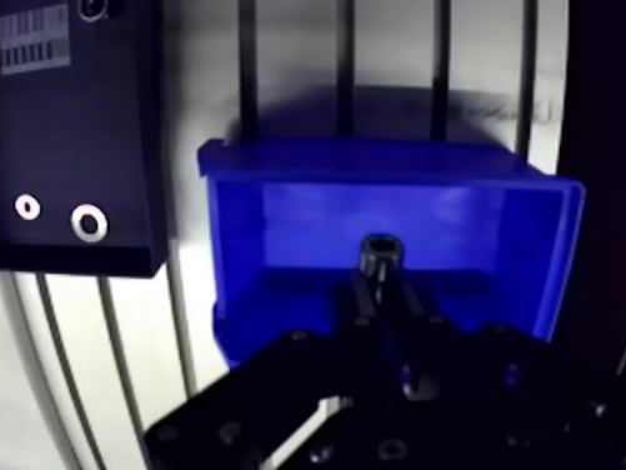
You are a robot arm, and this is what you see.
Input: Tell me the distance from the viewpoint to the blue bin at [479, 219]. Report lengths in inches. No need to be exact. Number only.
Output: 10
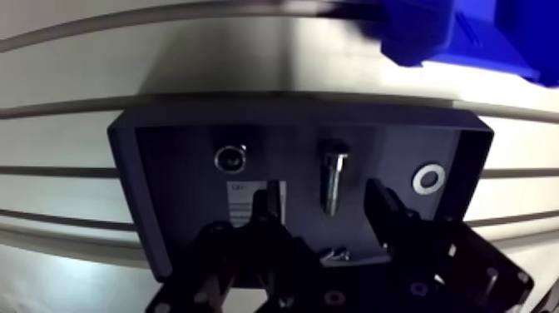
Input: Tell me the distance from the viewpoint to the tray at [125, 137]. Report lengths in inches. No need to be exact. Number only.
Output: 6
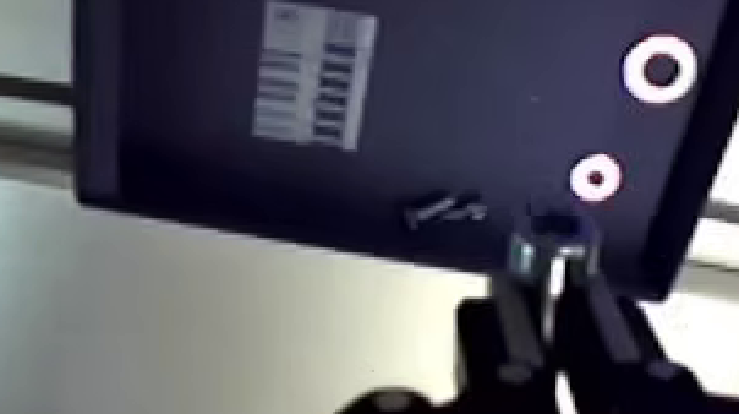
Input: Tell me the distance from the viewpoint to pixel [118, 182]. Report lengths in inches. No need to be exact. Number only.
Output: 12
